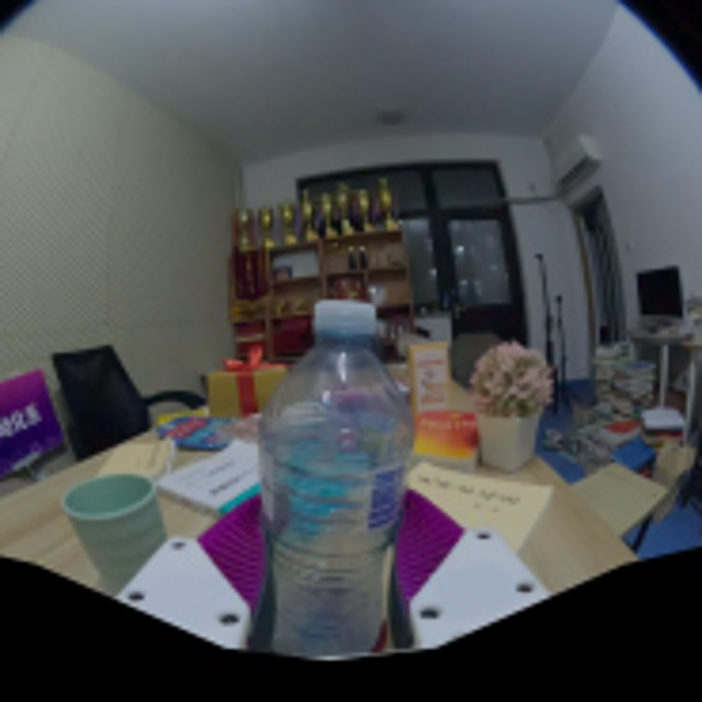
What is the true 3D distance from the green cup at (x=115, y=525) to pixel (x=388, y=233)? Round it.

335 cm

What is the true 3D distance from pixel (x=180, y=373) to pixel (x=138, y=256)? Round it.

101 cm

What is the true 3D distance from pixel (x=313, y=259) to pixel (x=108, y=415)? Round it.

258 cm

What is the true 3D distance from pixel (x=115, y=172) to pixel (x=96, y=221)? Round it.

44 cm

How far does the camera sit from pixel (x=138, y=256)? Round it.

196 cm

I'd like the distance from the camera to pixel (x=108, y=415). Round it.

122 cm

